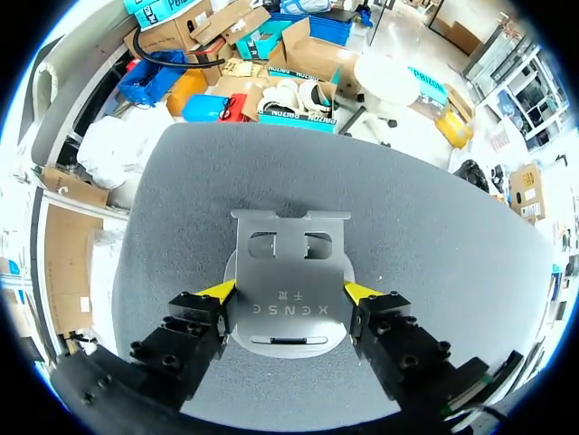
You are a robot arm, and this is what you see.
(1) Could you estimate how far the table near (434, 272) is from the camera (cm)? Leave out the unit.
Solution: 11.9
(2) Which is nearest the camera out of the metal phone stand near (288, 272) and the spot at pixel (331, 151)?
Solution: metal phone stand near (288, 272)
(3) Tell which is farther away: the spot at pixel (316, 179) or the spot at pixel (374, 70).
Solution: spot at pixel (374, 70)
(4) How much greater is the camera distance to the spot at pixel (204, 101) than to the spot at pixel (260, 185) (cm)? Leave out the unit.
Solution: 75.3
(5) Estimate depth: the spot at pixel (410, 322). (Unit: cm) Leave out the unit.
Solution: 5.9
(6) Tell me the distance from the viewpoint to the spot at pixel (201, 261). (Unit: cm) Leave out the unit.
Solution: 11.7
